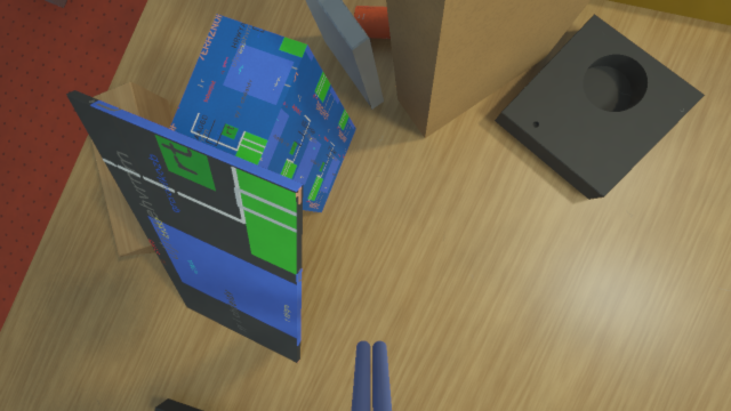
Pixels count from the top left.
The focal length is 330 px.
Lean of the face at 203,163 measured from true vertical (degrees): 42
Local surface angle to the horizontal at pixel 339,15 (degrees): 0
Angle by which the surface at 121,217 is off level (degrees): 0
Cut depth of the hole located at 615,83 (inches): 0.6
